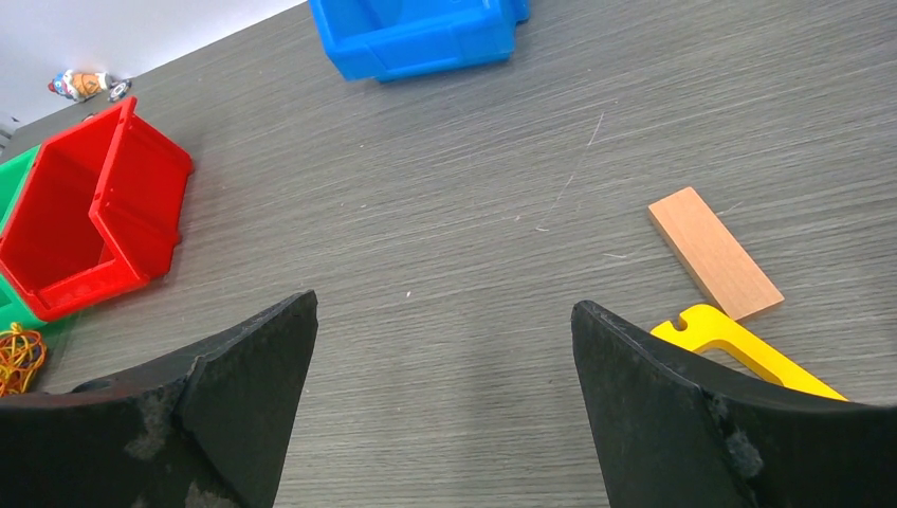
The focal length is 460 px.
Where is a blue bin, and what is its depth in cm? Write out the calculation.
Position in the image: (394, 39)
Edge pixels: (322, 40), (514, 40)
Span in pixels = 514 - 322 = 192 px
Real span: about 15.3 cm
Depth = focal length * real span / span in pixels = 460 * 15.3 / 192 = 36.7 cm
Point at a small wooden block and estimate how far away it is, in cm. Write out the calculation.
Position in the image: (736, 286)
Edge pixels: (664, 199), (757, 311)
Span in pixels = sqrt((757 - 664)^2 + (311 - 199)^2) = 146 px
Real span: about 7.3 cm
Depth = focal length * real span / span in pixels = 460 * 7.3 / 146 = 23.0 cm
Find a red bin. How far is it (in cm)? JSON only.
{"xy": [120, 189], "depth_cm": 37.9}
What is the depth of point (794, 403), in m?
0.07
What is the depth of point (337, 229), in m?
0.35
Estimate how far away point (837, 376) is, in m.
0.20
